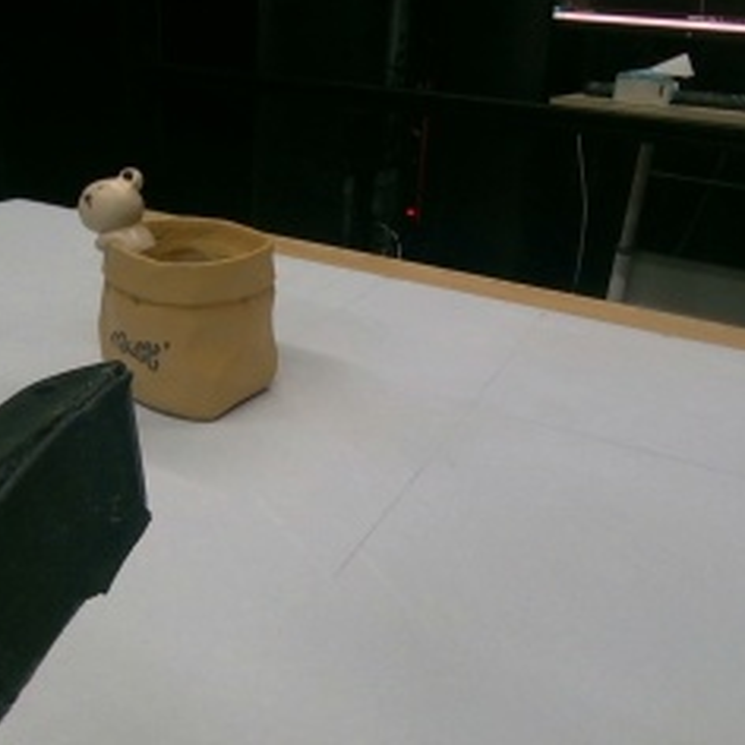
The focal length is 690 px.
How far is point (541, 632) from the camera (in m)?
0.221
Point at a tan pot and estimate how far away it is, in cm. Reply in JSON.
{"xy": [187, 320], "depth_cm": 29.7}
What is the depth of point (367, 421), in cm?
33.0
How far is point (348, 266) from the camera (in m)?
0.588
